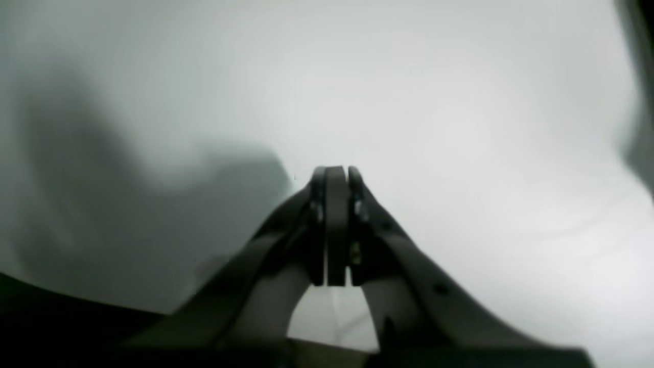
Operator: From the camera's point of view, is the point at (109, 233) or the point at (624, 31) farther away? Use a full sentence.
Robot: From the camera's viewpoint, the farther of the point at (624, 31) and the point at (109, 233) is the point at (109, 233).
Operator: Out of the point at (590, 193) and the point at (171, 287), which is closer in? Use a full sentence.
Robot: In the comparison between the point at (590, 193) and the point at (171, 287), the closer to the camera is the point at (590, 193).
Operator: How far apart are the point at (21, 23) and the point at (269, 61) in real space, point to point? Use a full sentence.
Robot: The point at (269, 61) lies at a distance from the point at (21, 23) of about 0.209 m.
